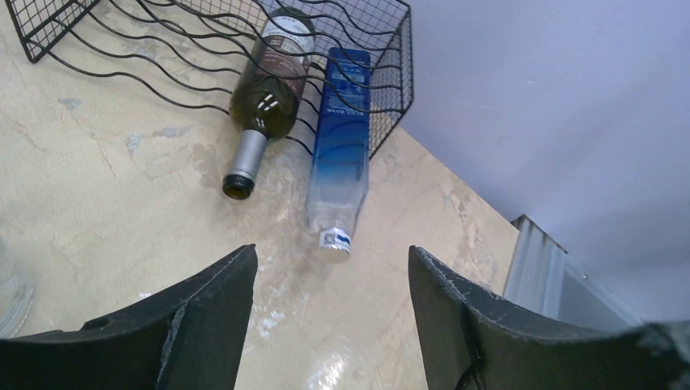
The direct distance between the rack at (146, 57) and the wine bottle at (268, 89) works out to 157 mm.
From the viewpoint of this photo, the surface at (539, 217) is 577 mm away.
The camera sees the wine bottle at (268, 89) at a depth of 368 mm.
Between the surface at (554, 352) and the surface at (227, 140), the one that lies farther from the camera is the surface at (227, 140).
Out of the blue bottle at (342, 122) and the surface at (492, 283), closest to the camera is the blue bottle at (342, 122).
